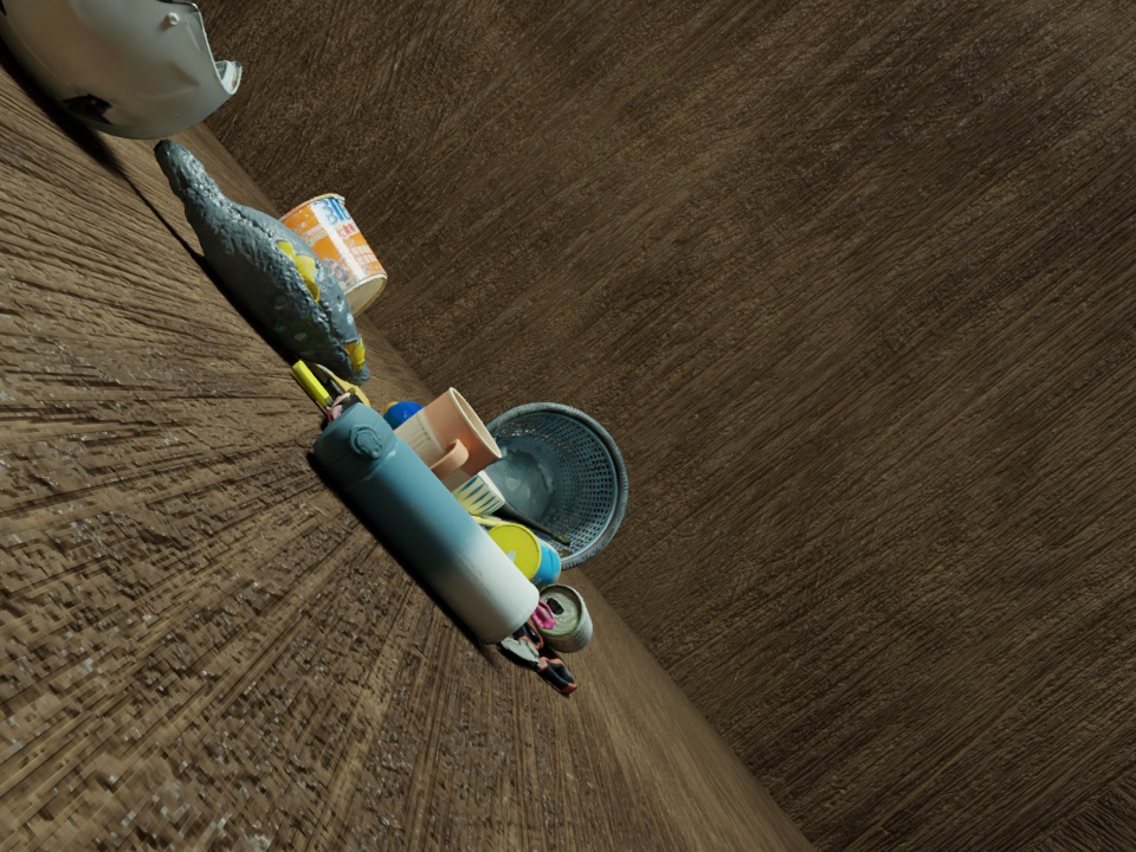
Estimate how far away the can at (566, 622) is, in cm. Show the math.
Edges: (566, 585), (566, 653)
Actual size parallel to the image plane ≈ 7.5 cm
Size in pixels = 653 − 585 = 68 px
Focal length ≈ 1090 px
Depth = focal length × actual size ÷ size in pixels = 1090 × 7.5 ÷ 68 = 120.2 cm
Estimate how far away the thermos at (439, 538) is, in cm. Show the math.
Edges: (332, 423), (519, 630)
Actual size parallel to the image plane ≈ 22.0 cm
Size in pixels = √((519 − 332)² + (630 − 423)²) = 279 px
Depth = focal length × actual size ÷ size in pixels = 1090 × 22.0 ÷ 279 = 85.9 cm
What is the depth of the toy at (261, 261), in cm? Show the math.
Edges: (154, 152), (369, 369)
Actual size parallel to the image plane ≈ 31.4 cm
Size in pixels = √((369 − 154)² + (369 − 152)²) = 305 px
Depth = focal length × actual size ÷ size in pixels = 1090 × 31.4 ÷ 305 = 112.2 cm
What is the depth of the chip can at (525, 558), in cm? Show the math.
Edges: (503, 522), (555, 582)
Actual size parallel to the image plane ≈ 9.6 cm
Size in pixels = √((555 − 503)² + (582 − 522)²) = 79 px
Depth = focal length × actual size ÷ size in pixels = 1090 × 9.6 ÷ 79 = 132.5 cm
